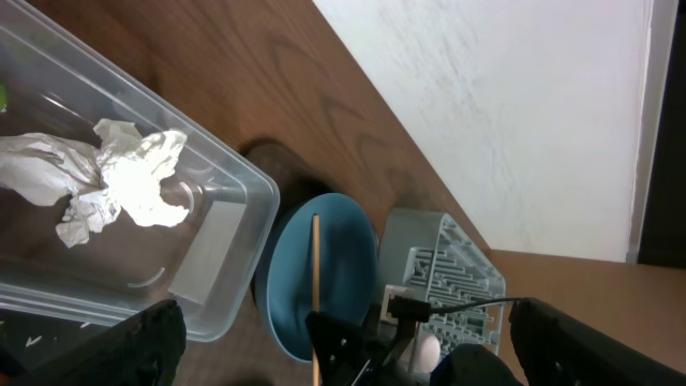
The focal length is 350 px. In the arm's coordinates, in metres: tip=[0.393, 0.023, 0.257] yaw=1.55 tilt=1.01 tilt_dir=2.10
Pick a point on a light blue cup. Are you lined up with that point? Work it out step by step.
Light blue cup: at (346, 231)
Going straight down, the gripper lands at: (55, 237)
Error right in the image ≈ 0.322 m
Error up in the image ≈ -0.019 m
Image right, in the arm's axes = (cos(yaw), sin(yaw)) = (cos(1.55), sin(1.55)) = (0.021, 1.000)
Image up, in the arm's axes = (-sin(yaw), cos(yaw)) = (-1.000, 0.021)
Move = error right * image right + error up * image up = 0.322 * (0.021, 1.000) + (-0.019) * (-1.000, 0.021) = (0.026, 0.322) m
Target = tip + move = (0.393, 0.023) + (0.026, 0.322) = (0.419, 0.345) m
Length of the move = sqrt(0.026^2 + 0.322^2) = 0.323 m
Lined up (within 0.02 m)? 0.323 >= 0.02, so no
